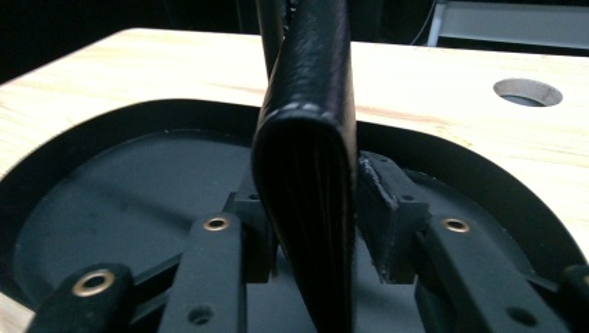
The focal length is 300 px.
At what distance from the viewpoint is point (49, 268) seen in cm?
16.3

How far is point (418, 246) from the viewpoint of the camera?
73 mm

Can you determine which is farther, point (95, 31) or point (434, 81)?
point (95, 31)

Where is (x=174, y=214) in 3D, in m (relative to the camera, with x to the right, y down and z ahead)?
(-0.073, 0.029, 0.183)

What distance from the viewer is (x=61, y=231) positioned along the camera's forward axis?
0.18 metres

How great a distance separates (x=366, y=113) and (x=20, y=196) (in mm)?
249

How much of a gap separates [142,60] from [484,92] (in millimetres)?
388

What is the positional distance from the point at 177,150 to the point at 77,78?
235mm

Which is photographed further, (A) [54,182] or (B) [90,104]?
(B) [90,104]

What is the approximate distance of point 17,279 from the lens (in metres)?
0.16

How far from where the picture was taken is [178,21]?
4.117ft

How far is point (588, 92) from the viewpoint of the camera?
0.25 m

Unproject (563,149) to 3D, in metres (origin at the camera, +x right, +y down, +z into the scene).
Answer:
(0.182, -0.012, 0.203)

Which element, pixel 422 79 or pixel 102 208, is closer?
pixel 102 208

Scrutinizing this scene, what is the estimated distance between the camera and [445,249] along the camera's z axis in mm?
63

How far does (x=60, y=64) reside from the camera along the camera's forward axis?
401mm

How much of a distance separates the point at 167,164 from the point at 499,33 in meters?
1.59
